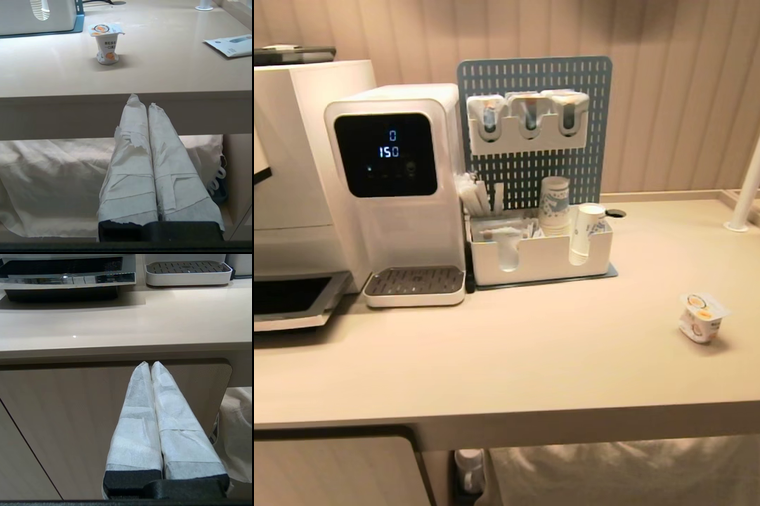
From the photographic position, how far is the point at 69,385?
0.387 metres

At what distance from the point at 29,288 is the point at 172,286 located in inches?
11.75

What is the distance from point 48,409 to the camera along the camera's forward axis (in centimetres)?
42.9

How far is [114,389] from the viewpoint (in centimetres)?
39.2

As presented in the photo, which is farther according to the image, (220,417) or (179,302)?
(220,417)

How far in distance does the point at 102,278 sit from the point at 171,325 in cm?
15.1

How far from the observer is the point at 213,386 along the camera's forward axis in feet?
1.269

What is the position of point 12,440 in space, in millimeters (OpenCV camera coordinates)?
(-248, 131, 498)

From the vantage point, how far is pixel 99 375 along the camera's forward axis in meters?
0.370

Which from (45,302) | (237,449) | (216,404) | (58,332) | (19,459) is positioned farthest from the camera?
(237,449)

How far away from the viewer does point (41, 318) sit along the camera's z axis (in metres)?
0.416

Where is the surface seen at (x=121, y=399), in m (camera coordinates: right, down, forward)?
(-0.007, 0.036, 0.409)

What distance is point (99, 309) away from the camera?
435mm

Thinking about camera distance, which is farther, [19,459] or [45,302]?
[19,459]

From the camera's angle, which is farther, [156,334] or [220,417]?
[220,417]

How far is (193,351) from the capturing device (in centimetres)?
34.7

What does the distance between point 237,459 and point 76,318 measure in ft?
2.030

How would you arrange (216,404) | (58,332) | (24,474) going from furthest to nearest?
(24,474) → (216,404) → (58,332)

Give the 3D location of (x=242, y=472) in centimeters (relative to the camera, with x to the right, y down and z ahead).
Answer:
(35.3, 28.0, 67.0)

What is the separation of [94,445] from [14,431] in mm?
173

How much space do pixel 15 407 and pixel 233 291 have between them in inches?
19.70

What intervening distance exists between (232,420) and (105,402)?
0.423m

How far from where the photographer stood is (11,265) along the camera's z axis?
47.3cm
